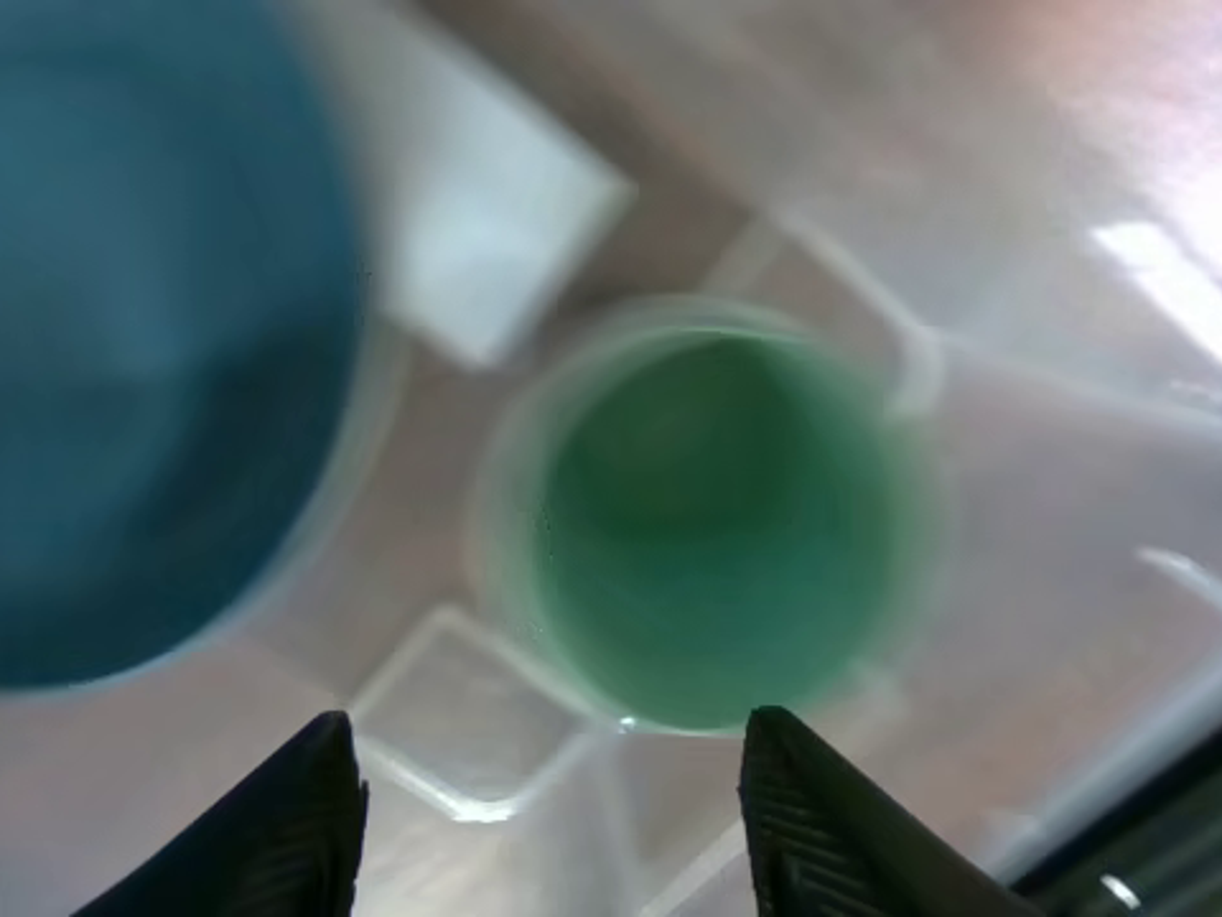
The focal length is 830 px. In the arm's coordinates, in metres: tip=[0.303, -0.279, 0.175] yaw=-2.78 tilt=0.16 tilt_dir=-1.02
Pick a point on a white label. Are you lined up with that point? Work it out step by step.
White label: at (487, 215)
Where the gripper would land: (574, 397)
Error right in the image: about -0.027 m
Error up in the image: about 0.056 m
Image right, in the arm's axes = (cos(yaw), sin(yaw)) = (cos(-2.78), sin(-2.78)) = (-0.935, -0.354)
Image up, in the arm's axes = (-sin(yaw), cos(yaw)) = (0.354, -0.935)
Move = error right * image right + error up * image up = -0.027 * (-0.935, -0.354) + 0.056 * (0.354, -0.935) = (0.045, -0.043) m
Goal = tip + move = (0.303, -0.279) + (0.045, -0.043) = (0.348, -0.322) m
Distance to move = sqrt(0.045^2 + (-0.043)^2) = 0.062 m
Lined up (within 0.02 m)? 0.062 >= 0.02, so no
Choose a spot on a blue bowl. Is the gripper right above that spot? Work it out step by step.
Blue bowl: at (26, 334)
Where the gripper would land: (574, 397)
Error right in the image: about -0.161 m
Error up in the image: about 0.023 m
Image right, in the arm's axes = (cos(yaw), sin(yaw)) = (cos(-2.78), sin(-2.78)) = (-0.935, -0.354)
Image up, in the arm's axes = (-sin(yaw), cos(yaw)) = (0.354, -0.935)
Move = error right * image right + error up * image up = -0.161 * (-0.935, -0.354) + 0.023 * (0.354, -0.935) = (0.159, 0.035) m
Goal = tip + move = (0.303, -0.279) + (0.159, 0.035) = (0.462, -0.244) m
Distance to move = sqrt(0.159^2 + 0.035^2) = 0.163 m
Lined up (within 0.02 m)? 0.163 >= 0.02, so no
